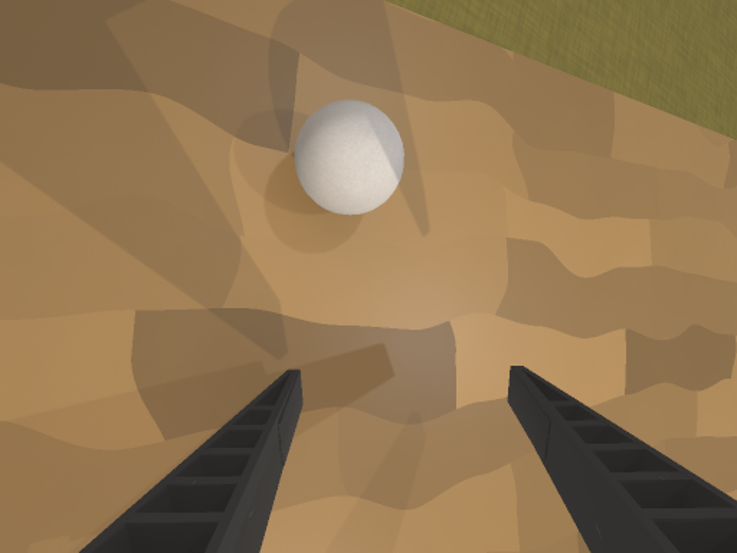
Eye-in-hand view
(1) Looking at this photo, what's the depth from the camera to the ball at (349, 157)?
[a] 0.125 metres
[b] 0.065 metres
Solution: a
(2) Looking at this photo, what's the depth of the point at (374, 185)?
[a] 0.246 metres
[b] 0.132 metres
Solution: b
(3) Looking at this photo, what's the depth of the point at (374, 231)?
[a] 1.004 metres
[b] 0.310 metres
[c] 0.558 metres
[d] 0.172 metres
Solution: d
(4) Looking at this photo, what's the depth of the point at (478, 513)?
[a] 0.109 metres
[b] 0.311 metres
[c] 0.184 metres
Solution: c
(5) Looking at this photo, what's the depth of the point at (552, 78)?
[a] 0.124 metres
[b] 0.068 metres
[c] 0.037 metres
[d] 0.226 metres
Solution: d
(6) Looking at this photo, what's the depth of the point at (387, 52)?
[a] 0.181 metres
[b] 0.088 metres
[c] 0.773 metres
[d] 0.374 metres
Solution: a
